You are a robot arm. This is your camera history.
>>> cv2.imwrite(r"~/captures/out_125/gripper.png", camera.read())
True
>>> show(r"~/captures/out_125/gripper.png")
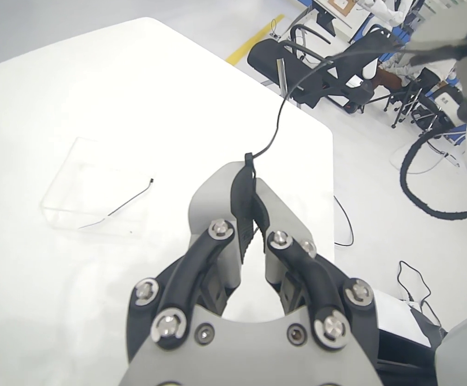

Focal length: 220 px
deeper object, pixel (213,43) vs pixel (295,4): Pixel (295,4).
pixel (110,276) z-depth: 0.23 m.
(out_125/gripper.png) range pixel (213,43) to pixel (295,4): 4.09 m.
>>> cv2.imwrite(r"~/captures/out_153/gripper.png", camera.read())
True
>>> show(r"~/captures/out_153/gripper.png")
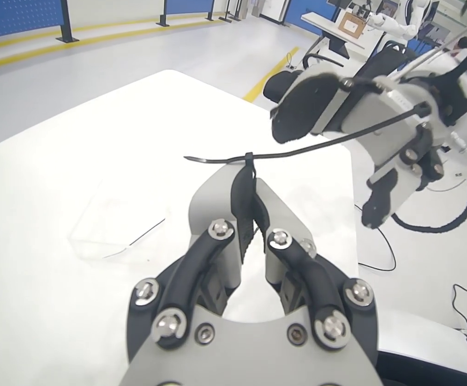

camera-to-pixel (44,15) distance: 1.57 m.
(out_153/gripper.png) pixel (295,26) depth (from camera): 4.87 m.
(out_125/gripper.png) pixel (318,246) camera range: 0.36 m.
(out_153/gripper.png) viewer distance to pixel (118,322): 0.24 m.
